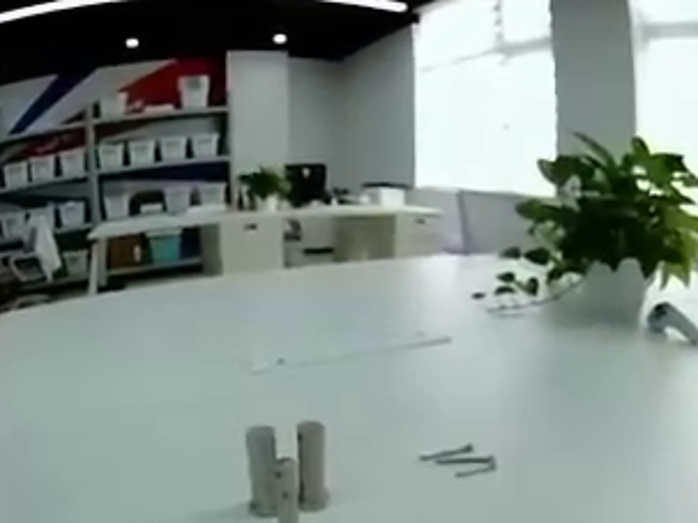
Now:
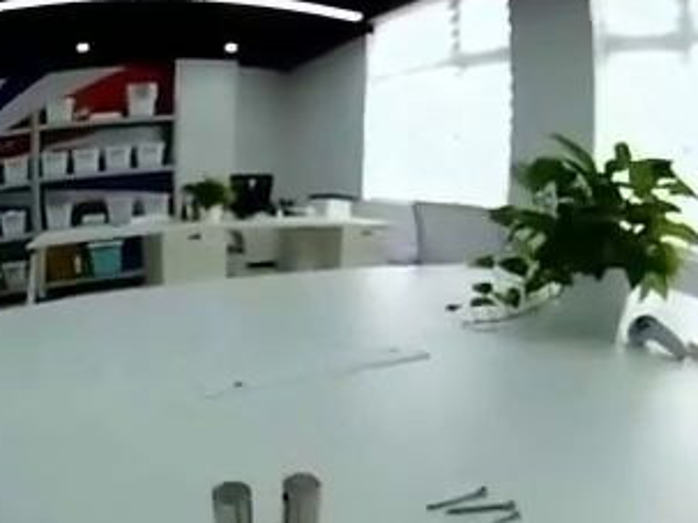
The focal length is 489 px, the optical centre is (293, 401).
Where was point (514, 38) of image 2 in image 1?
[555, 26]
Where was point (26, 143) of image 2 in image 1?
[81, 137]
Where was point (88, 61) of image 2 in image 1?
[138, 55]
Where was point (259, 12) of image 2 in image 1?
[304, 5]
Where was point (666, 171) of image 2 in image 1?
[679, 165]
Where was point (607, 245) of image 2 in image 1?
[621, 237]
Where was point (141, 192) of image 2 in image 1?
[198, 182]
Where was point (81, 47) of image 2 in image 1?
[130, 42]
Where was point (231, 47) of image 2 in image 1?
[280, 38]
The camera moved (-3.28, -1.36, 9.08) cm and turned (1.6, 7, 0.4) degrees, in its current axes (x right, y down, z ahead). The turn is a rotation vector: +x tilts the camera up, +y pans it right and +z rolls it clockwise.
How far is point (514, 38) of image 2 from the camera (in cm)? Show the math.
Match in image 1: (555, 26)
Lens distortion: too large to triangulate
Estimated depth ≈ 227.1 cm
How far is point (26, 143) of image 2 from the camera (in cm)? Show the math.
Match in image 1: (81, 137)
Lens distortion: too large to triangulate
Estimated depth ≈ 406.5 cm
